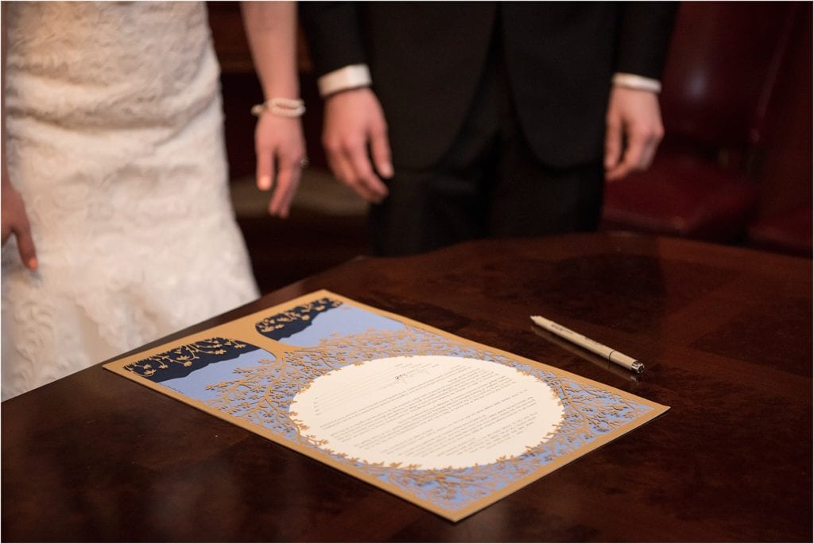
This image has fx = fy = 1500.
[INFO] distance the pearl bracelet near [280, 107] to the white shirt cuff near [343, 79] (metres): 0.21
[INFO] the white shirt cuff near [343, 79] compared to the white ballpoint pen near [589, 344], nearer: white ballpoint pen
[INFO] the black trousers near [486, 184] depth estimate (metres): 2.36
[INFO] the ketubah document near [390, 401] distance from viewpoint (metres): 1.45
[INFO] the pearl bracelet near [280, 107] depth (metres): 2.03
[INFO] distance camera to the point at [112, 126] (metres): 1.88
